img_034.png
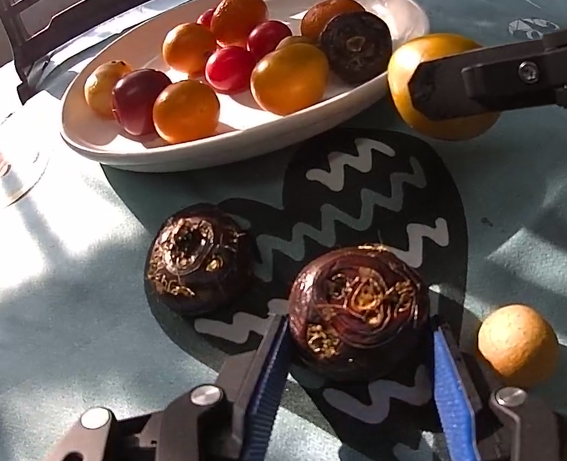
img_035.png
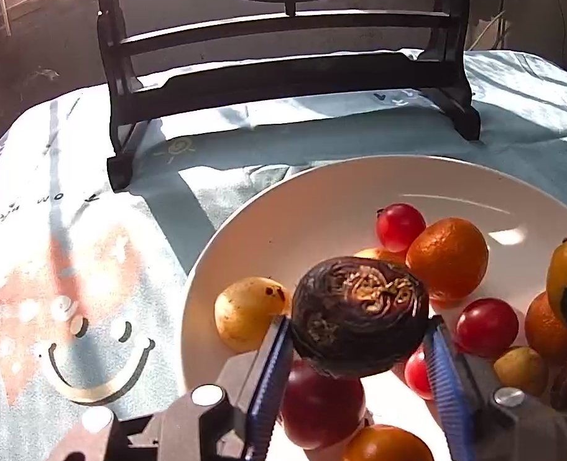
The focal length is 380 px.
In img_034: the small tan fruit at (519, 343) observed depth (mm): 92
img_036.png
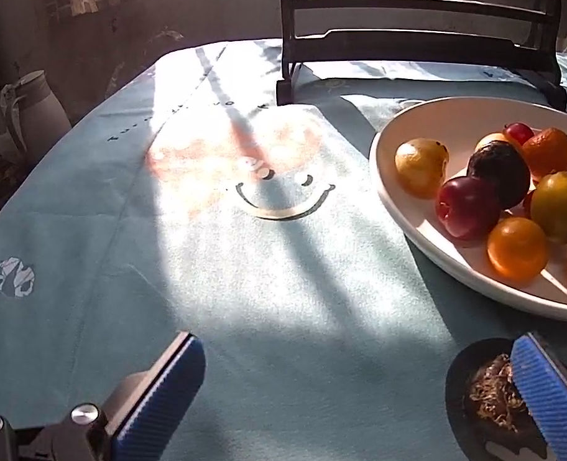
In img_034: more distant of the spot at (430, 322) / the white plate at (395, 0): white plate at (395, 0)
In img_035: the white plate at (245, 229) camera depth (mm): 225
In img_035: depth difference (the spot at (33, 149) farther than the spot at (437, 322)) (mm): 279
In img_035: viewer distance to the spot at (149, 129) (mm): 399
